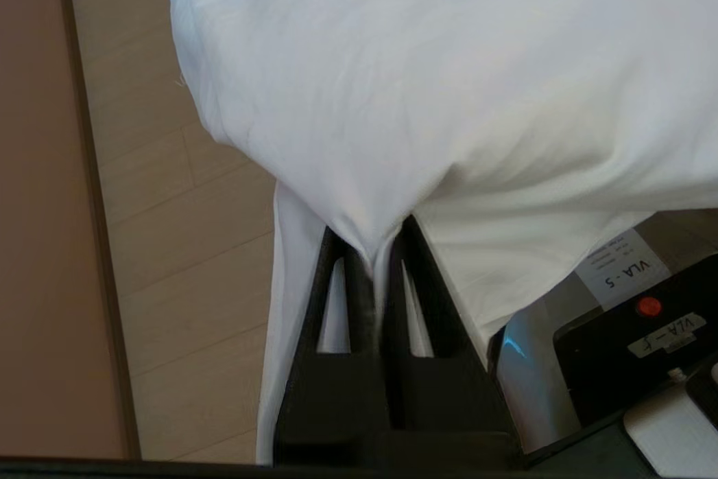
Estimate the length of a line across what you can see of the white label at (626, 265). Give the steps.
Physical span ~ 10.9 cm
Endpoints: (590, 292), (651, 249)
Apparent span = sqrt((651 - 590)**2 + (292 - 249)**2) = 75 px
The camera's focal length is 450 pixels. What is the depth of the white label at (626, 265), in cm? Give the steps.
Distance from the camera = focal length * physical span / apparent span = 450 * 10.9 / 75 = 65.4 cm
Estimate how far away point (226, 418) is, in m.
0.941
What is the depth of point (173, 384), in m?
0.993
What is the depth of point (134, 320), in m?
1.069
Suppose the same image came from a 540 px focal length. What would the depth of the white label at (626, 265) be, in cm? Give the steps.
Distance from the camera = focal length * physical span / apparent span = 540 * 10.9 / 75 = 78.5 cm
